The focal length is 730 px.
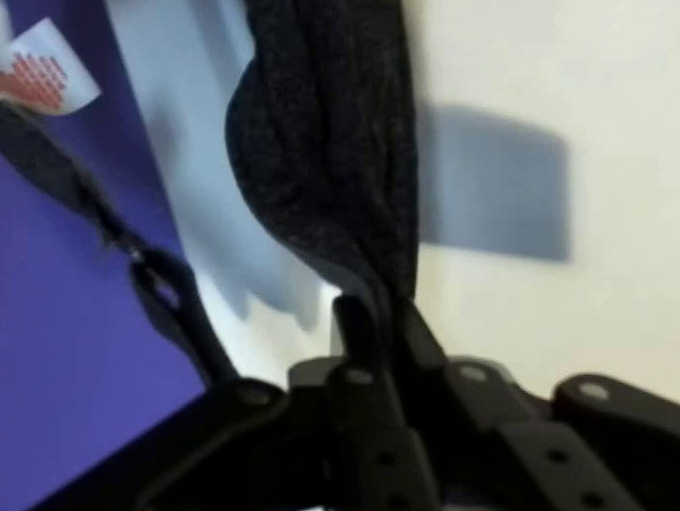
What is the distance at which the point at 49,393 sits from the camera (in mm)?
330

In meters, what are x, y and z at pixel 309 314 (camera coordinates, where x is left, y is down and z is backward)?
(0.011, 0.020, -0.251)

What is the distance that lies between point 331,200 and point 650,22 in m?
0.093

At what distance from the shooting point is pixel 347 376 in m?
0.129

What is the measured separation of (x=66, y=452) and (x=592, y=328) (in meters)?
0.236

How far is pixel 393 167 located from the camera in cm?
17.8

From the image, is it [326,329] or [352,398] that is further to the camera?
[326,329]

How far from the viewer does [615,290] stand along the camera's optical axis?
0.203 metres

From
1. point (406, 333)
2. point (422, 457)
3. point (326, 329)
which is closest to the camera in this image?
point (422, 457)

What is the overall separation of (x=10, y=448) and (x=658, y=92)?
0.321m

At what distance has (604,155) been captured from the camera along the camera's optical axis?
8.00 inches

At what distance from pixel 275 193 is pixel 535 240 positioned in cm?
7.9

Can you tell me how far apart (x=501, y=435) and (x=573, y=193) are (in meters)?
0.117

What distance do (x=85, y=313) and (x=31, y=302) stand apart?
0.042 metres

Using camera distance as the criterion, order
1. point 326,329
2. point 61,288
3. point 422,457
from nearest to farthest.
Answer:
point 422,457 < point 326,329 < point 61,288

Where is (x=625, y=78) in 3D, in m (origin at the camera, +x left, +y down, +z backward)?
(-0.072, -0.045, -0.200)

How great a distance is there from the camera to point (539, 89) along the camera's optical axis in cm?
21.0

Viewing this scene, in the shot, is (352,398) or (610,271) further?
(610,271)

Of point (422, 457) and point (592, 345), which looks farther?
point (592, 345)

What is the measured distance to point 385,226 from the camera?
0.550 ft

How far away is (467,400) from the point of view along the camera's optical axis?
123mm

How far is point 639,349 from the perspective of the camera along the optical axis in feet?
0.661

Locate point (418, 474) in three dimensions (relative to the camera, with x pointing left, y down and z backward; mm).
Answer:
(-10, 28, -96)
